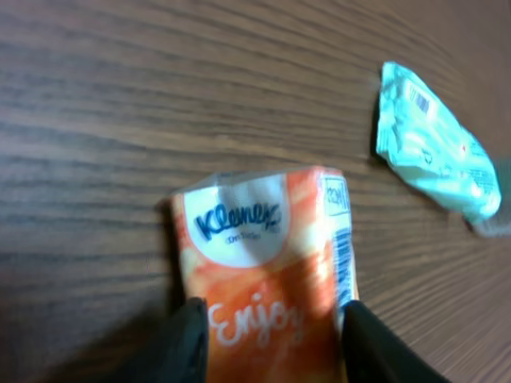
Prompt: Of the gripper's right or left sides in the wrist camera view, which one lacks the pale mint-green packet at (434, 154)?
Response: left

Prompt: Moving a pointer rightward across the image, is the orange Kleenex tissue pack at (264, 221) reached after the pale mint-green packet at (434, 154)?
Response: no

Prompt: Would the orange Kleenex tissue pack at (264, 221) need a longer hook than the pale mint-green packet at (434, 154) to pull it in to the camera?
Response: no

